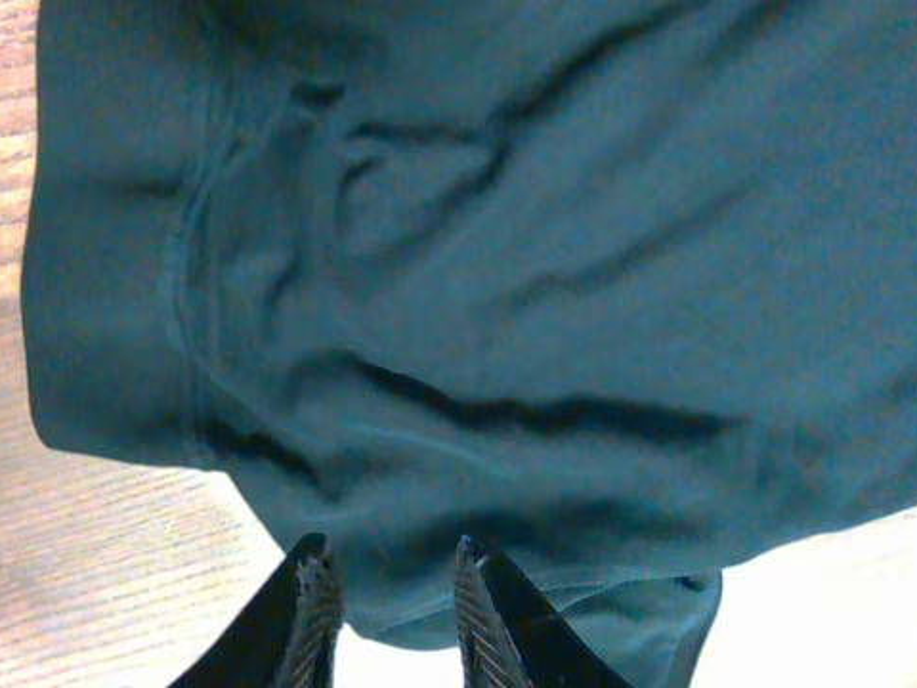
The left/right displacement of the black garment @ 518,270 relative to the tool tip is 5.3cm right.
The black garment @ 518,270 sits 27.1cm from the camera.
